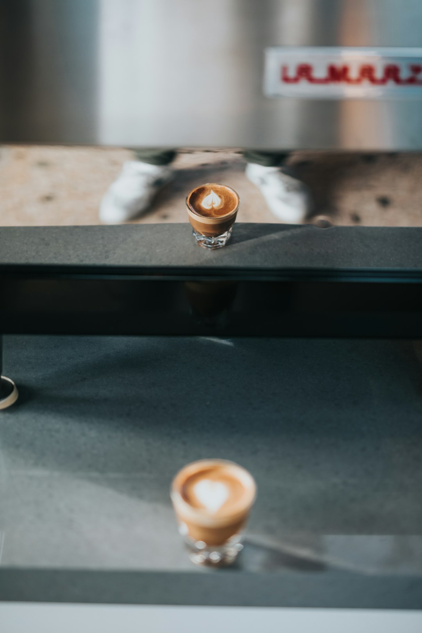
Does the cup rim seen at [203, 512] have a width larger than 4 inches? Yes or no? no
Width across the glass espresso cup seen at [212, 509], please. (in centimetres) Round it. about 6 centimetres
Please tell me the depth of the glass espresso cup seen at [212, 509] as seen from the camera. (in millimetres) about 775 millimetres
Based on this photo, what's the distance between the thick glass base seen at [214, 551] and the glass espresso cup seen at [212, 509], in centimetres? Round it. about 4 centimetres
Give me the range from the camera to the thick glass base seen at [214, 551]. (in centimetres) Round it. about 79 centimetres
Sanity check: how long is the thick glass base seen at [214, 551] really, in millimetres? about 46 millimetres
